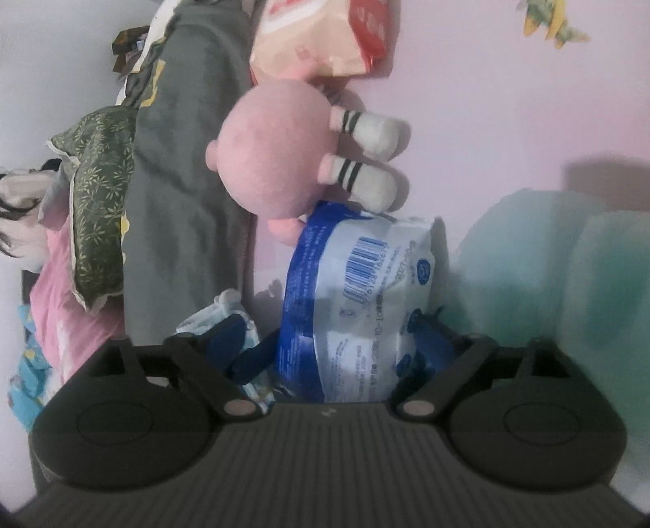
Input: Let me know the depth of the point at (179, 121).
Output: 25.0 cm or so.
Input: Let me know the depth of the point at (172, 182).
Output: 24.0 cm or so.
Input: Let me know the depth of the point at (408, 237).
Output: 15.3 cm or so.
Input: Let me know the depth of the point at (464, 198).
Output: 16.5 cm or so.
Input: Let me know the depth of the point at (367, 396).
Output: 14.2 cm or so.
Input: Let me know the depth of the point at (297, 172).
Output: 18.4 cm or so.
